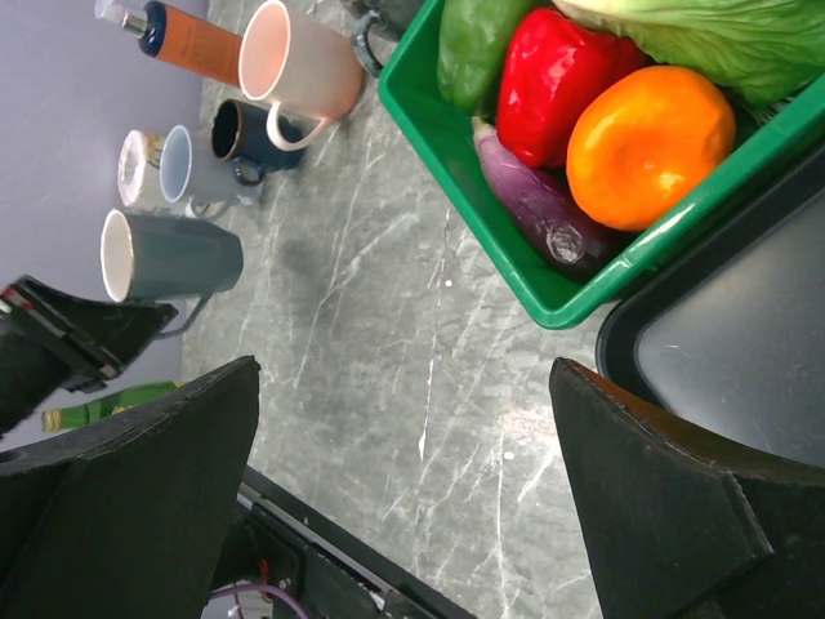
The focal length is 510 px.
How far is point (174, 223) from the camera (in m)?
0.463
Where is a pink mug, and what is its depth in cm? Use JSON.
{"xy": [299, 67], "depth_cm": 44.2}
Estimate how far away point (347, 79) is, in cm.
47.8
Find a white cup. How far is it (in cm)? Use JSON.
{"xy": [196, 177], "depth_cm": 54.9}
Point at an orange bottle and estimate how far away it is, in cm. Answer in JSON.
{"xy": [173, 35], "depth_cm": 51.9}
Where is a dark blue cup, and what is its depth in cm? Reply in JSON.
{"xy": [241, 142], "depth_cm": 50.5}
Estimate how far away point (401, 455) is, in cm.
44.9
